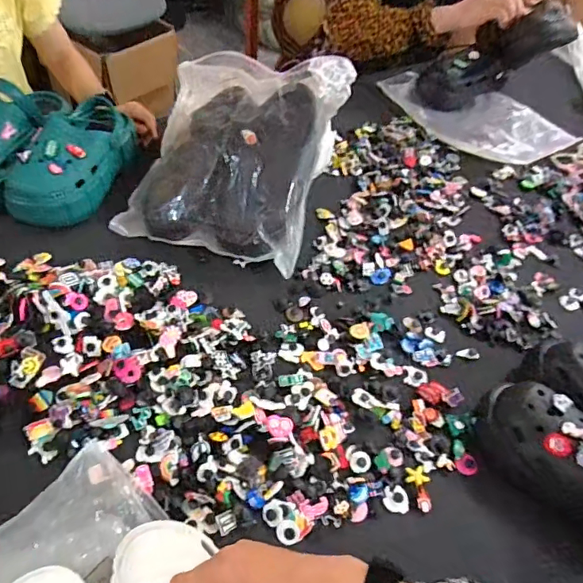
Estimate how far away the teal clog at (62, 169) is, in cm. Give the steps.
Endpoints: (116, 107), (16, 220)
Real span ≈ 23.6 cm
Apparent span = √((116 − 16)² + (220 − 107)²) = 151 px
Focal length ≈ 480 px
Depth = focal length × real span ÷ apparent span = 480 × 23.6 ÷ 151 = 75.0 cm
